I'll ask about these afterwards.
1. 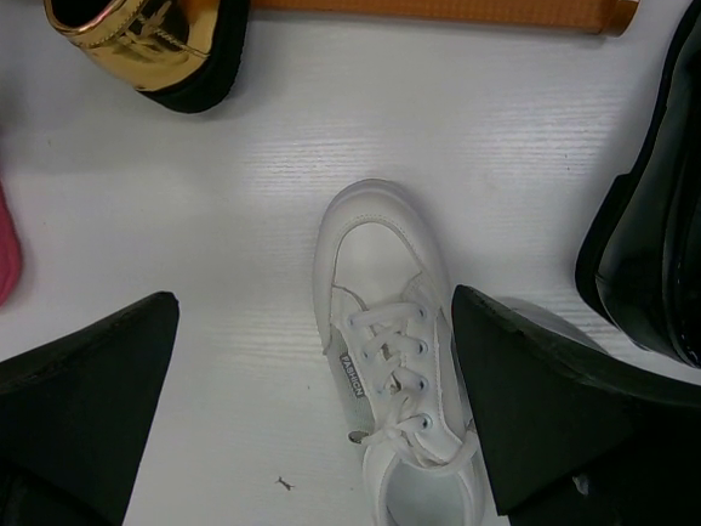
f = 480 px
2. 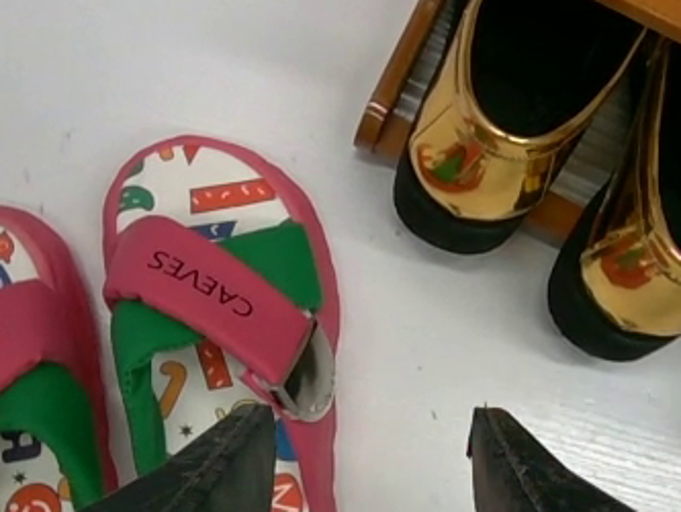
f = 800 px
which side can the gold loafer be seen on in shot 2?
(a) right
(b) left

a

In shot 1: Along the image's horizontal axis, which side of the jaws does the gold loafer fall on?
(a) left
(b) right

a

